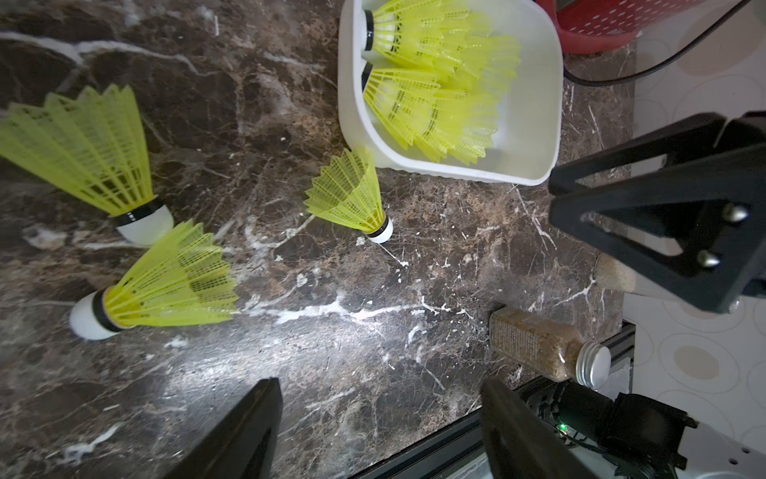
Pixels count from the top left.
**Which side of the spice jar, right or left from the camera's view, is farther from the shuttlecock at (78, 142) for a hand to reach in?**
right

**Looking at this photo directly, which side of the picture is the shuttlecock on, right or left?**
left

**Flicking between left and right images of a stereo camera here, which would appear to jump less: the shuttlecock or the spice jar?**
the spice jar

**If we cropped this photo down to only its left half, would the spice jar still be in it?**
no

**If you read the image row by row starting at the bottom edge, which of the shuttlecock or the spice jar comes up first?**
the spice jar

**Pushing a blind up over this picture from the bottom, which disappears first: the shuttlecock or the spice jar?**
the spice jar

